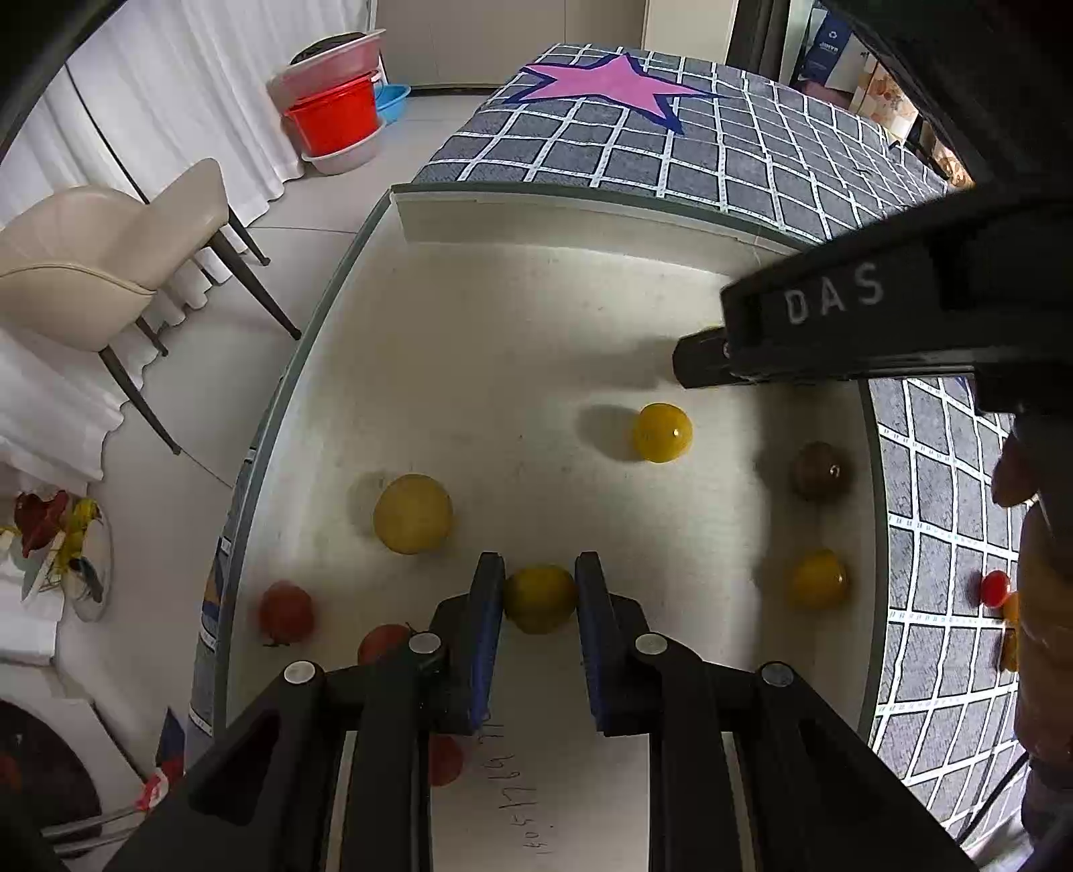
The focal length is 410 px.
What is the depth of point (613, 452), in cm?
14.4
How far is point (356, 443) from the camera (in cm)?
14.8
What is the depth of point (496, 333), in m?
0.163
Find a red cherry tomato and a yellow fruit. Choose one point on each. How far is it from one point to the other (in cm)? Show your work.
Red cherry tomato: at (444, 755), depth: about 9.8 cm
Yellow fruit: at (411, 516), depth: about 11.7 cm
Gap in the image plane: about 7.2 cm
Depth gap = 11.7 - 9.8 = 1.9 cm
Total distance = sqrt(gap in the image plane^2 + depth gap^2) = sqrt(7.2^2 + 1.9^2) = 7.4 cm
